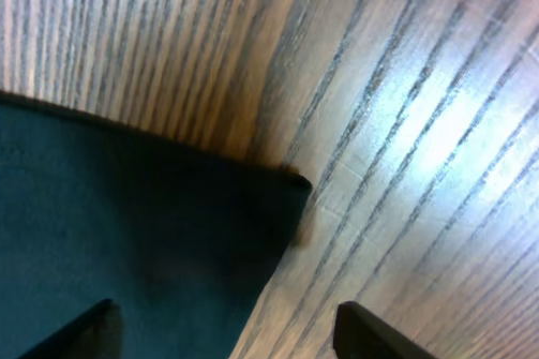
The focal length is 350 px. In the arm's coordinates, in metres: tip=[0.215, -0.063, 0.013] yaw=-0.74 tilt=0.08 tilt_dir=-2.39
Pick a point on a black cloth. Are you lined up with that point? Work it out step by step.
Black cloth: at (60, 212)
Where the gripper would land: (227, 264)
Error right in the picture ≈ -0.052 m
Error up in the picture ≈ 0.019 m
Picture right, in the arm's axes = (cos(yaw), sin(yaw)) = (cos(-0.74), sin(-0.74)) = (0.738, -0.674)
Picture up, in the arm's axes = (-sin(yaw), cos(yaw)) = (0.674, 0.738)
Move = error right × picture right + error up × picture up = -0.052 × (0.738, -0.674) + 0.019 × (0.674, 0.738) = (-0.026, 0.049) m
Goal = tip + move = (0.215, -0.063) + (-0.026, 0.049) = (0.189, -0.014) m
Length of the move = √((-0.026)² + 0.049²) = 0.055 m
Lined up (within 0.02 m)? 0.055 ≥ 0.02, so no
